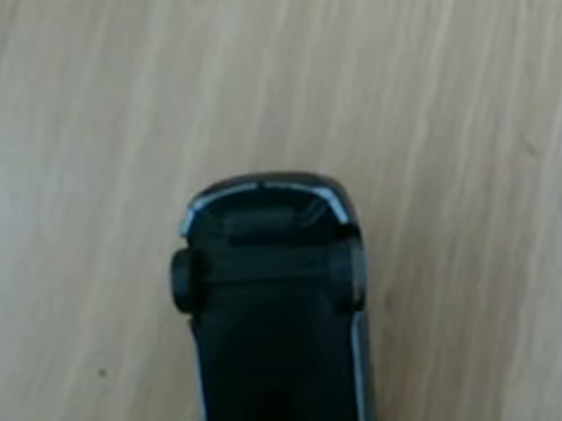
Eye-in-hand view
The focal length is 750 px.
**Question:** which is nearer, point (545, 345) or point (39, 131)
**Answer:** Between point (545, 345) and point (39, 131), the lens is nearest to point (545, 345).

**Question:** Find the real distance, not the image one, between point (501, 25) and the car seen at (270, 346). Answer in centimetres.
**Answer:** Measured in 3D, the distance from point (501, 25) to the car seen at (270, 346) is 7.5 centimeters.

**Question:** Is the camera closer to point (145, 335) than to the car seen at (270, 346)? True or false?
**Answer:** false

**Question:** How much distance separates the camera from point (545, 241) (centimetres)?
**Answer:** The depth at point (545, 241) is 13.0 centimeters.

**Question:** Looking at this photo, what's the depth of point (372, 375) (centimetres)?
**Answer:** Measured from the camera, point (372, 375) is 13.1 centimeters away.

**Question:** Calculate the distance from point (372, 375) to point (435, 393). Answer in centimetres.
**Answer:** Measured in 3D, the distance from point (372, 375) to point (435, 393) is 1.2 centimeters.

